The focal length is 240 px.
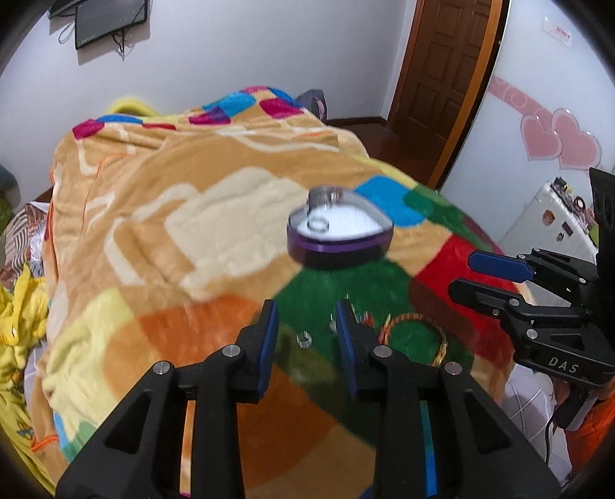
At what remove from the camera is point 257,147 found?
33.2cm

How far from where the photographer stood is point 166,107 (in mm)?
977

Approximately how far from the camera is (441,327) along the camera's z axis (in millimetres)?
180

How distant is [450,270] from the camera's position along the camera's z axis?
219 mm

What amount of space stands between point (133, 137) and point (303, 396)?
0.589 meters

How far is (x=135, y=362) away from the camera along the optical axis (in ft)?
0.358

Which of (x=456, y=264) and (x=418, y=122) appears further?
(x=418, y=122)

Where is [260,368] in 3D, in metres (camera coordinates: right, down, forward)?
(-0.017, 0.042, 0.073)

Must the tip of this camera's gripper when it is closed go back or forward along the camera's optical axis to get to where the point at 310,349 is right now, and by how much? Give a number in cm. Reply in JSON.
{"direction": "forward", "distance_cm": 3.3}

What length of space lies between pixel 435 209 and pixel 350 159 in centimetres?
15.6

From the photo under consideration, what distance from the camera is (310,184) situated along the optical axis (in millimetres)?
303

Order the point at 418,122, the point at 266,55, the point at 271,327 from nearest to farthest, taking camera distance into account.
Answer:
the point at 271,327 → the point at 266,55 → the point at 418,122

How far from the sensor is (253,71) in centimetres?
109.6

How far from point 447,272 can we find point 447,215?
128mm

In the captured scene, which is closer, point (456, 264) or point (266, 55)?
point (456, 264)

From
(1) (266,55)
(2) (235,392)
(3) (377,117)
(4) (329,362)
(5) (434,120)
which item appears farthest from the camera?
(3) (377,117)

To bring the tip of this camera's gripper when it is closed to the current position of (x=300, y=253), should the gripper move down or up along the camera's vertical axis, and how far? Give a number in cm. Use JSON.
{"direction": "up", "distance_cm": 3.0}

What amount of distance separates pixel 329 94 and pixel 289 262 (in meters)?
1.748

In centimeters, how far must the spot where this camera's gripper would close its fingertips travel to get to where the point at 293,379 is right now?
5.5

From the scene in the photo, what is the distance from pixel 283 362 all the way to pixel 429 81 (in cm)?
208.2

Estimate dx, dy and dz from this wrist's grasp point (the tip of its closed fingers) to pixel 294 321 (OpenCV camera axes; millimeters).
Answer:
(-10, 24, 50)

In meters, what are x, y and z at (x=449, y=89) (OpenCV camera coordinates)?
(1.062, -1.190, 1.236)

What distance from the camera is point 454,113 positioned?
4.291ft

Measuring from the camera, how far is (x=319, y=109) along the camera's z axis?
4.179ft

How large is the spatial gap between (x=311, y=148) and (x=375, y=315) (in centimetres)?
30.2

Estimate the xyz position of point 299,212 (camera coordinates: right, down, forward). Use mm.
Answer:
(-8, -33, 225)

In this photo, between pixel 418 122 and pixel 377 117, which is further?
pixel 377 117
